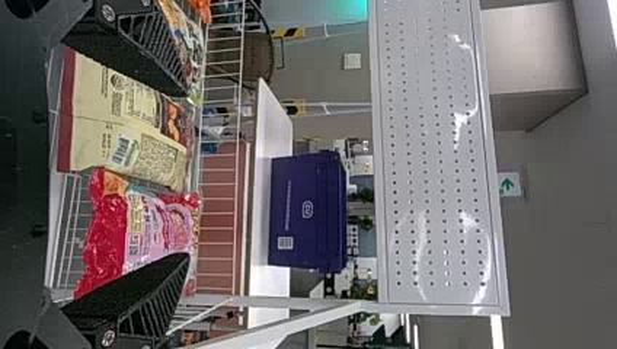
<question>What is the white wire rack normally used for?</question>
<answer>Holding and displaying goods</answer>
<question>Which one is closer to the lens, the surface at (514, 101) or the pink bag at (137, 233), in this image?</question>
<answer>the pink bag at (137, 233)</answer>
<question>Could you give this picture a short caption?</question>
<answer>Gripper reaching for packaged food on a rack</answer>
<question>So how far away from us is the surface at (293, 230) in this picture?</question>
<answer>about 4.5 feet</answer>
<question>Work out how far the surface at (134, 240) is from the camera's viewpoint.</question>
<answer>about 1.2 feet</answer>
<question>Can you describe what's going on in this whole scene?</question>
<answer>The view is turned sideways, with two black gripper fingers near colorful food packages on a white wire rack. Beyond it are a dark blue box on a white surface and a large white perforated panel. A green exit-style sign with an arrow is on the grey wall in the background.</answer>
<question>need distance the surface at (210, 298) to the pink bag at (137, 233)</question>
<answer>about 0.7 feet</answer>
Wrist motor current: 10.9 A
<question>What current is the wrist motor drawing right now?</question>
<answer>The wrist motor is drawing 10.9 A.</answer>
